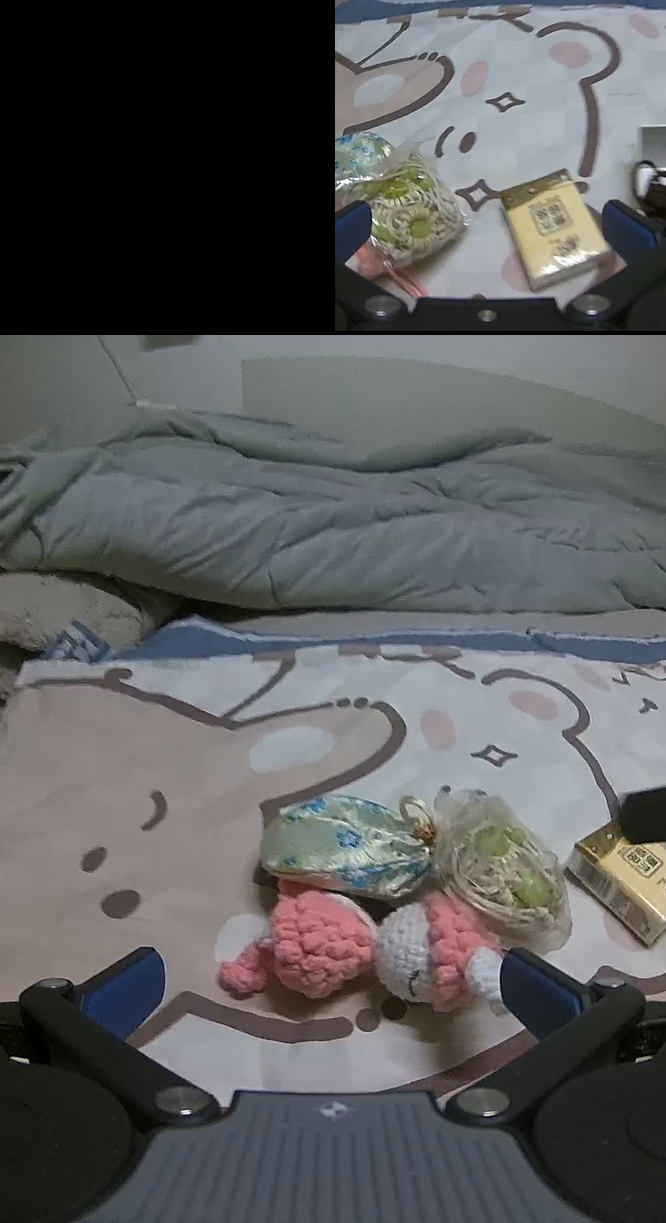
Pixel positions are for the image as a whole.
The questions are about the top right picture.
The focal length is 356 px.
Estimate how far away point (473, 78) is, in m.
0.375
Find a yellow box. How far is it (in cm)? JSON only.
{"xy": [552, 228], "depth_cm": 22.4}
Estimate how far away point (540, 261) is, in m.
0.211
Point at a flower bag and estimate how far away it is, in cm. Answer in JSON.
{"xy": [411, 214], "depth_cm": 22.0}
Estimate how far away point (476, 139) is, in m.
0.320
